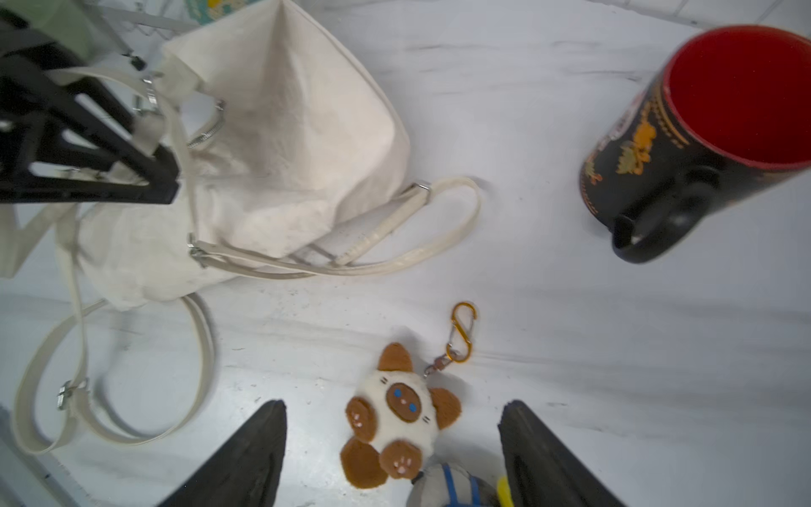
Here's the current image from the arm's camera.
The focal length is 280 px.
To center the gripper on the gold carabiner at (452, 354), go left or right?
Right.
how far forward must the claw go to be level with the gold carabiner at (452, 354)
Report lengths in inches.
About 5.0 in.
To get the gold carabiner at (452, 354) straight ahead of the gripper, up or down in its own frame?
Down.
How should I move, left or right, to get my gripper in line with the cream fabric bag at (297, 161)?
Left.
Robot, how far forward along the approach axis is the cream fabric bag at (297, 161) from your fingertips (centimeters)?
About 20.8 cm.
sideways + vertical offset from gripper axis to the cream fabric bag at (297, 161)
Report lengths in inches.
Left 3.6 in / up 1.7 in.
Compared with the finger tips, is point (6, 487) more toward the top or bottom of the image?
Bottom.
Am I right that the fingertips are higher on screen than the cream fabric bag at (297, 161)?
No.
